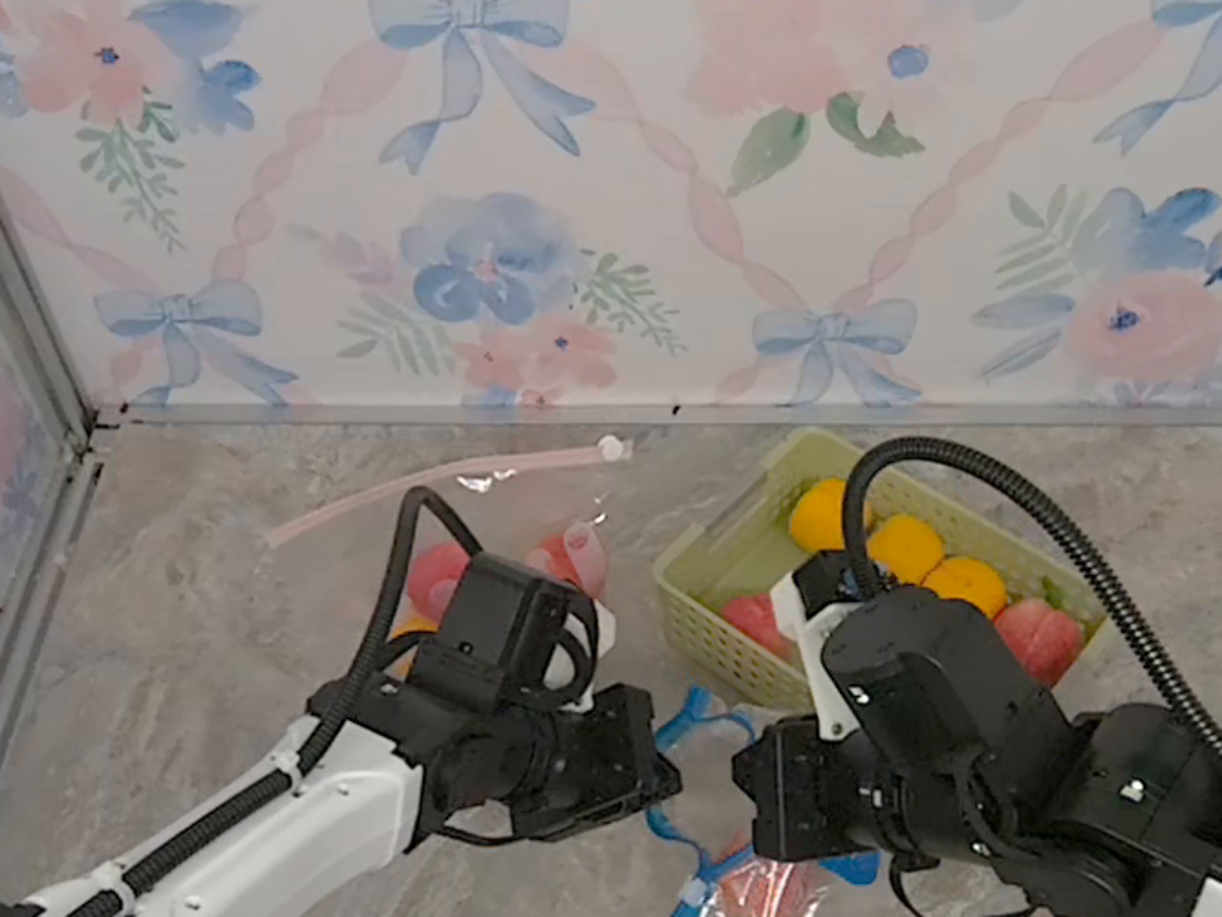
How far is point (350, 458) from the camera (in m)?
1.199
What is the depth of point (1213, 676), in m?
1.058
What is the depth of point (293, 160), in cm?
106.9
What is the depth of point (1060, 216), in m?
1.111
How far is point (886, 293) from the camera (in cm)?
116.8
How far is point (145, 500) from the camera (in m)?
1.171
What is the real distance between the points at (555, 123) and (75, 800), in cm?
61.4
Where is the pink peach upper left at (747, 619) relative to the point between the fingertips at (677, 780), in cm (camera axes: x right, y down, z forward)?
5.4, -9.5, 14.7
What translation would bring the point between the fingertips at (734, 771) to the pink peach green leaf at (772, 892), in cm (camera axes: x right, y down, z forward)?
2.2, 6.8, 0.8
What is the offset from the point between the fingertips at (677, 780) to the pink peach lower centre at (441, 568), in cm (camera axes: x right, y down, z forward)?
-16.5, -13.3, 11.0
